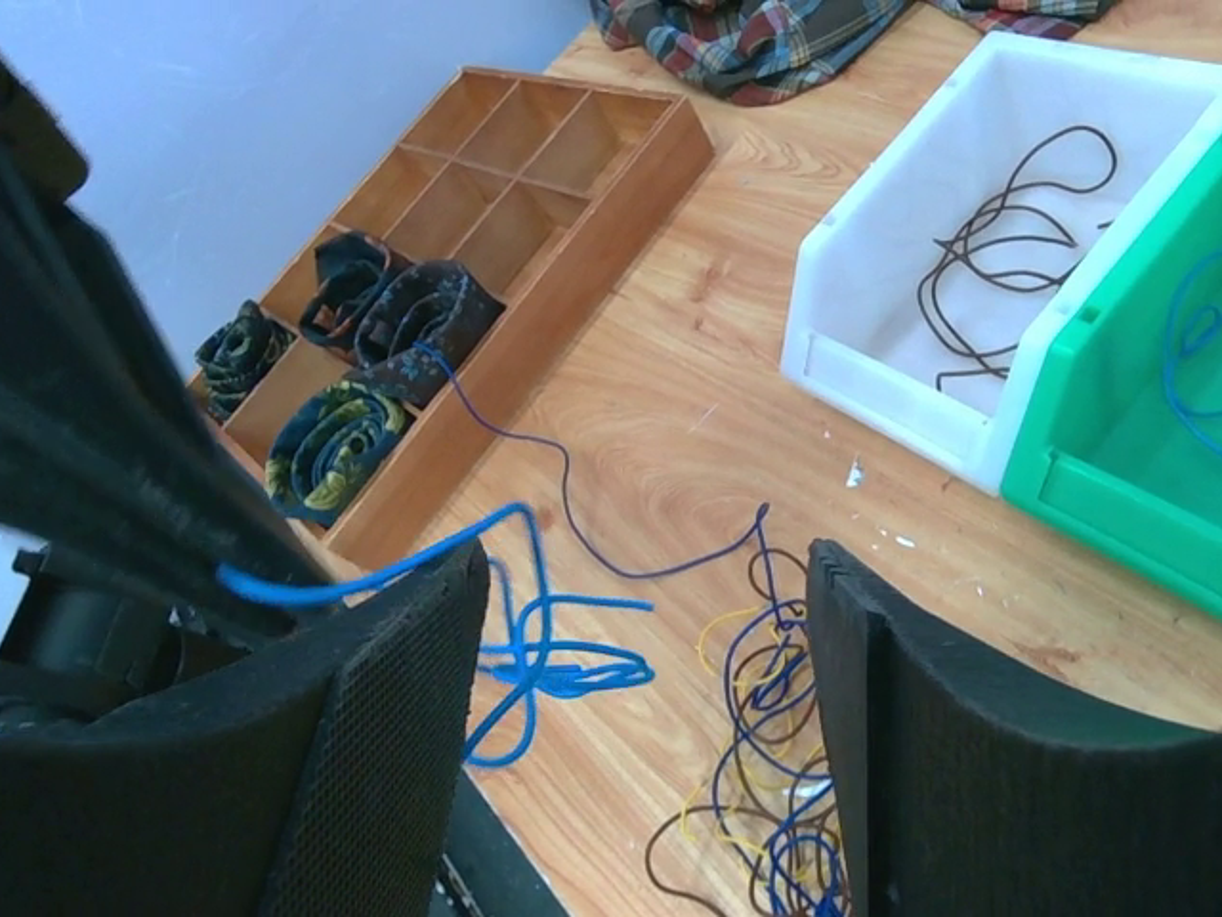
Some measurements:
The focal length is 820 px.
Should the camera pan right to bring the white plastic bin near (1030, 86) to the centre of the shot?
Yes.

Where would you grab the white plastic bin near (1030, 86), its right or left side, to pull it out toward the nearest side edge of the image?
Right.

